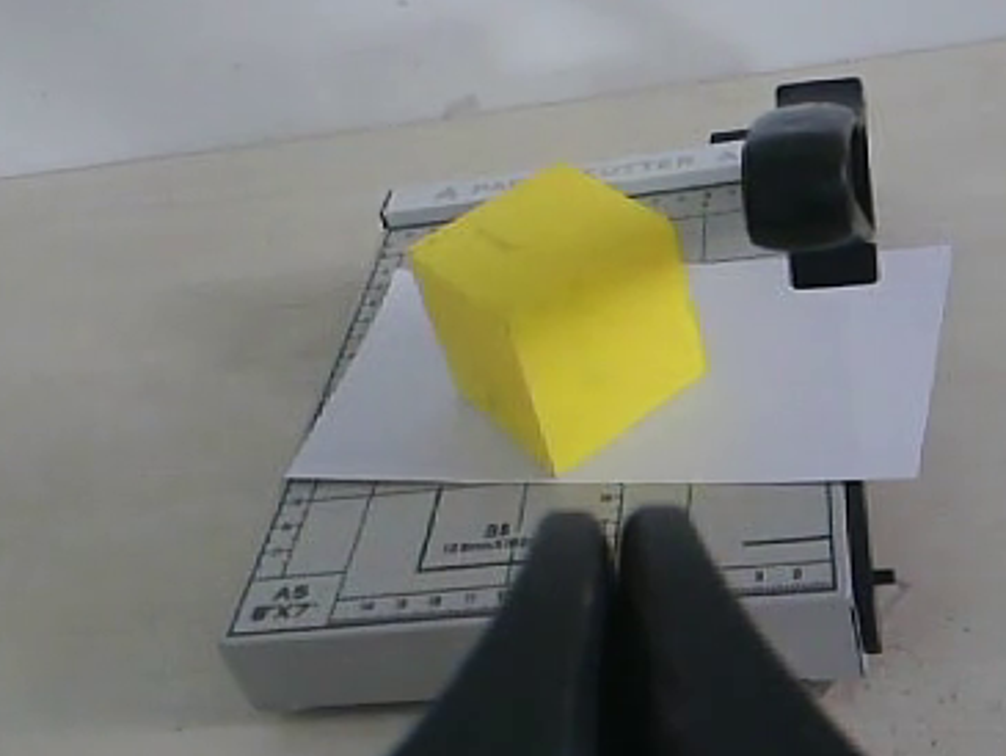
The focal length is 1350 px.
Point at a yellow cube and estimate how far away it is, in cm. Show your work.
Pixel: (552, 288)
Edges: (499, 196), (636, 423)
Apparent span = √((636 − 499)² + (423 − 196)²) = 265 px
True span ≈ 8.3 cm
Distance = focal length × true span / apparent span = 1350 × 8.3 / 265 = 42.3 cm
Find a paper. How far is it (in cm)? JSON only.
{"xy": [817, 384], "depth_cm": 42.1}
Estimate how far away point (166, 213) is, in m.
0.700
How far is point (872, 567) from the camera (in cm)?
40.6
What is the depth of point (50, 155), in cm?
76.1
